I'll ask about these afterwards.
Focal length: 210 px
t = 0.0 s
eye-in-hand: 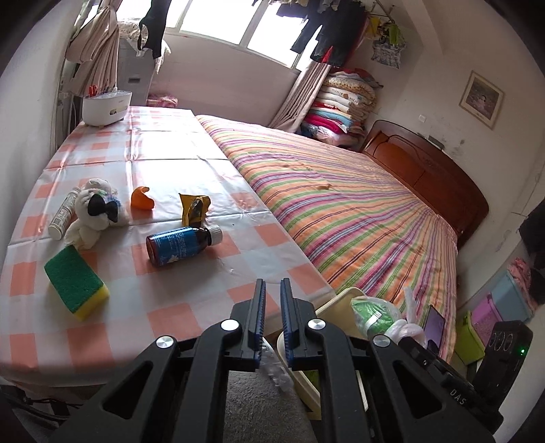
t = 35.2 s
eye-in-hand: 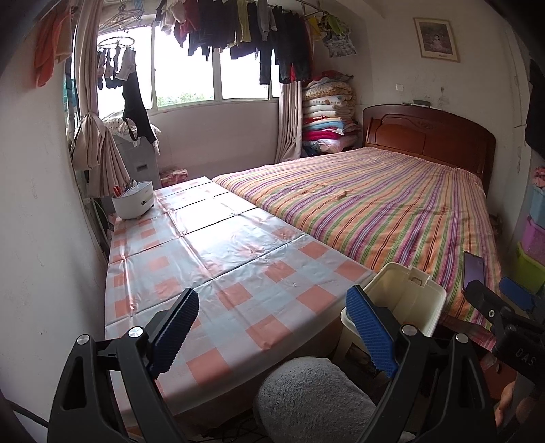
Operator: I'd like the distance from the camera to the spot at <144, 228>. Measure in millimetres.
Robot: 667 mm
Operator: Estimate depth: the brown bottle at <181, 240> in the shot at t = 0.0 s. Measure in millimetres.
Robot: 255 mm
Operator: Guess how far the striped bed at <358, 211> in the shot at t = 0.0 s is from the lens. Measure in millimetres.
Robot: 654 mm
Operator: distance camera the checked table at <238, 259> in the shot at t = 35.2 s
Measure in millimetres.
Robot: 491 mm
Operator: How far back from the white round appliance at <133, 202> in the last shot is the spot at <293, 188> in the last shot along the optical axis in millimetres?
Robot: 186 mm
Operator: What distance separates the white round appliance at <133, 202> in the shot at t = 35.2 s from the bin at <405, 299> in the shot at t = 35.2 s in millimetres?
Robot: 978 mm
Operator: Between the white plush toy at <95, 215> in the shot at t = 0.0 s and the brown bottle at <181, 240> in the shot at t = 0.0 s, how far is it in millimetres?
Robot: 124 mm
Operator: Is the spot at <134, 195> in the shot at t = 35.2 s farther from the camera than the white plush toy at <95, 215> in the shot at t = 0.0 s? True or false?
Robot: true
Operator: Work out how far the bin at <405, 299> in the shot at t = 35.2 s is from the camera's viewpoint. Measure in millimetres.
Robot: 410 mm
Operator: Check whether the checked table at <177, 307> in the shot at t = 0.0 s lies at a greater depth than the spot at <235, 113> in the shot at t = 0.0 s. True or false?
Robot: false
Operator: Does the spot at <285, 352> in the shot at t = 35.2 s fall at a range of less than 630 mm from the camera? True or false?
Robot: true
